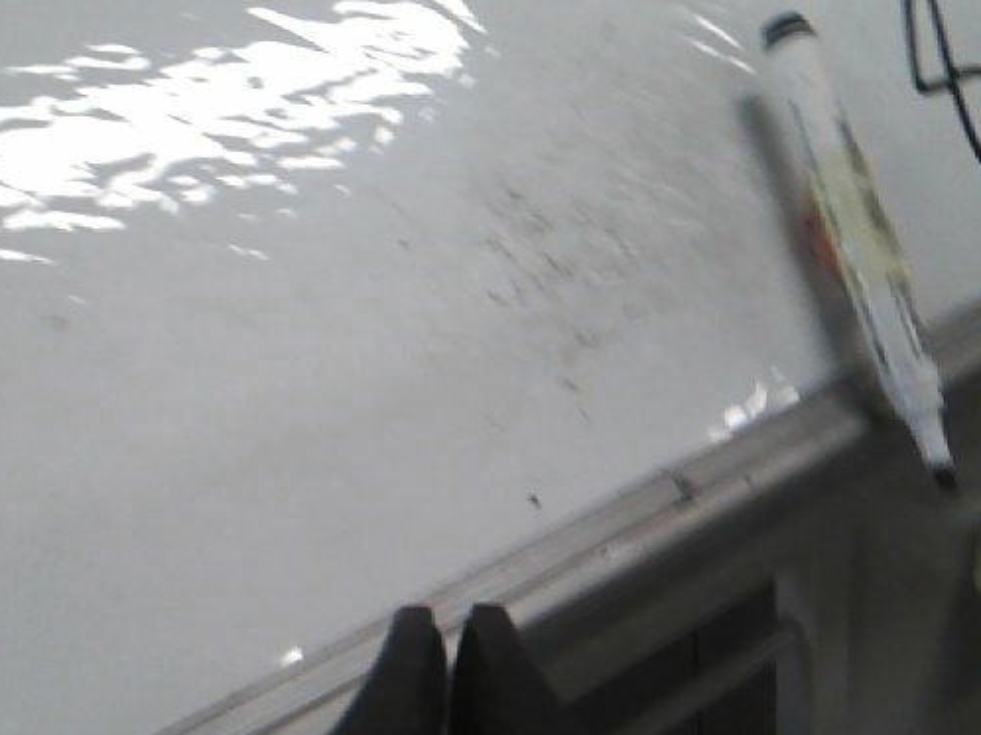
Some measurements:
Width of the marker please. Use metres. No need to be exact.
0.02
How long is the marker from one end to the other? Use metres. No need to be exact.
0.15
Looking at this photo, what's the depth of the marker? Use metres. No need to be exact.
0.28
